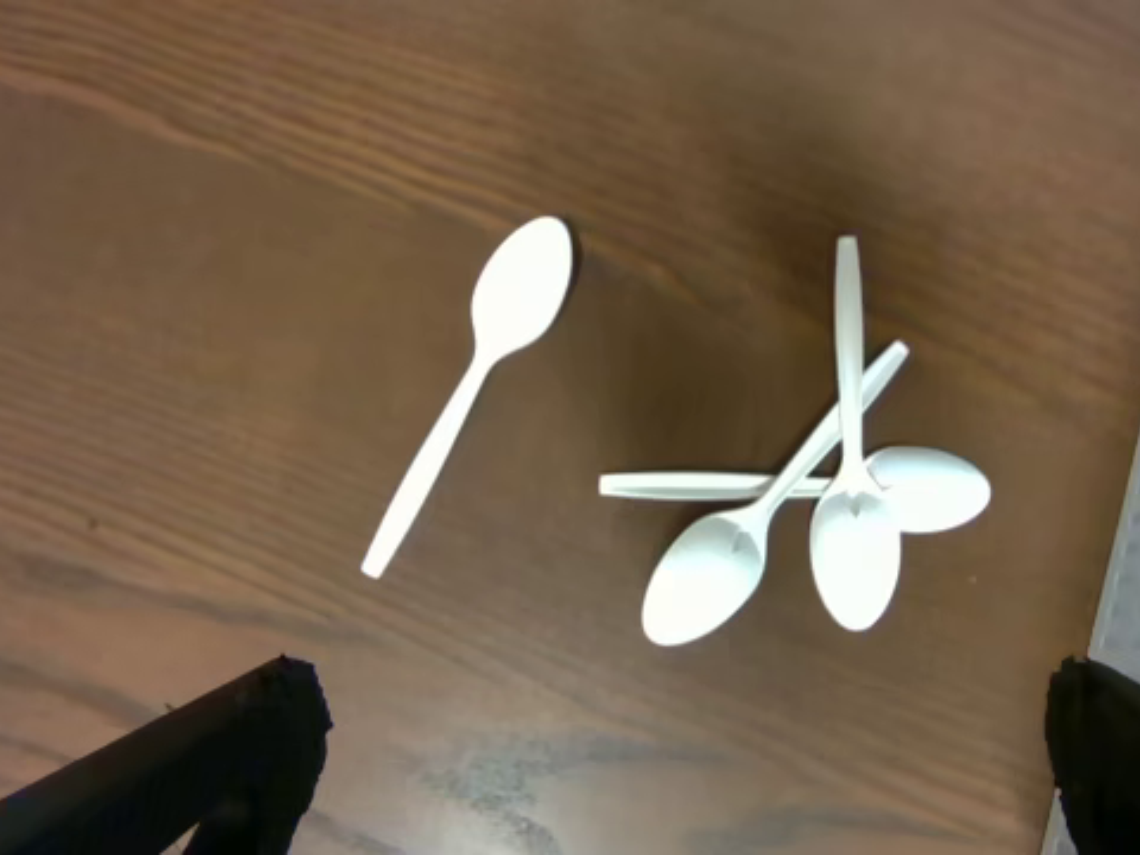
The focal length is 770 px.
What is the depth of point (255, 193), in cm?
35.2
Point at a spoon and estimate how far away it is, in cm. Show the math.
Location: (526, 274)
Opposite edges: (378, 575), (555, 220)
Span in pixels = √((555 − 378)² + (575 − 220)²) = 397 px
Physical span ≈ 16.8 cm
Depth = focal length × physical span / span in pixels = 770 × 16.8 / 397 = 32.6 cm
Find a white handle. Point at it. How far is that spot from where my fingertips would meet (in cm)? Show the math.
Where the fingertips would meet: at (670, 701), depth ≈ 9.5 cm
White handle: at (431, 454), depth ≈ 32.8 cm
Forward = object depth − fingertip depth = 32.8 − 9.5 = 23.3 cm
Right of the fingertips ≈ -10.4 cm
Down from the fingertips ≈ -2.2 cm
Distance = √(forward² + right² + down²) = √(23.3² + (-10.4)² + (-2.2)²) = 25.6 cm
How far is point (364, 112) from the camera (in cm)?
36.4
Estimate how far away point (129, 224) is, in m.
0.346
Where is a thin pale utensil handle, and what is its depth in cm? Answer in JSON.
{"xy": [822, 440], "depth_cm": 33.3}
